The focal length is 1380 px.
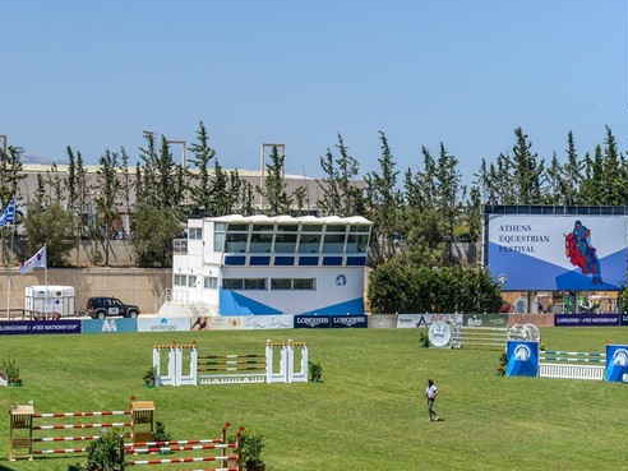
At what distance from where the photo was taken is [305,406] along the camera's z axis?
4964 centimetres

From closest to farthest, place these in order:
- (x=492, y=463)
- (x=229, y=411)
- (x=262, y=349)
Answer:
(x=492, y=463) < (x=229, y=411) < (x=262, y=349)

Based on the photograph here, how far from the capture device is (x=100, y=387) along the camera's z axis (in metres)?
53.2

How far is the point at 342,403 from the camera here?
50652 mm

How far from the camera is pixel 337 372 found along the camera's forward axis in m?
60.8

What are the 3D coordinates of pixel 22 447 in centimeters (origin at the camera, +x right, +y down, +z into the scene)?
(-799, 581, 3746)

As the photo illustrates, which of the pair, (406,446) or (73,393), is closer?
(406,446)

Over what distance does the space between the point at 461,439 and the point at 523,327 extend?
21.6m

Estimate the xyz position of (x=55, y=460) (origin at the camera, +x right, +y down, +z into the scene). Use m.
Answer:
(-6.94, 6.04, 36.74)

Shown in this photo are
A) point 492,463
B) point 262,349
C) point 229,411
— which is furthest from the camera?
point 262,349

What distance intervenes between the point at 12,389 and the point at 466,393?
689 inches

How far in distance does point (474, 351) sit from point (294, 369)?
17.6 m

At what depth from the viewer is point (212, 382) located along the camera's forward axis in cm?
5517

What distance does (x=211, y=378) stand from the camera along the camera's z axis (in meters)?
55.4

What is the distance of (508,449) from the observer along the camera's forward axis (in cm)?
4106

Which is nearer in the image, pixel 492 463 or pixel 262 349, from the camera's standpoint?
pixel 492 463

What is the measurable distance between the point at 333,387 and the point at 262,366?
7176 millimetres

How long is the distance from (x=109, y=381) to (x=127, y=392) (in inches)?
150

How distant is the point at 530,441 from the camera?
42.8 m

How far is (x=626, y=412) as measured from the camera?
161ft

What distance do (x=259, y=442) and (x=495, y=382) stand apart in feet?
84.7

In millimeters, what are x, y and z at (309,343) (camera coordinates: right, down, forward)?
(-245, 5911, 74999)

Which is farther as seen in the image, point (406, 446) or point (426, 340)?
point (426, 340)
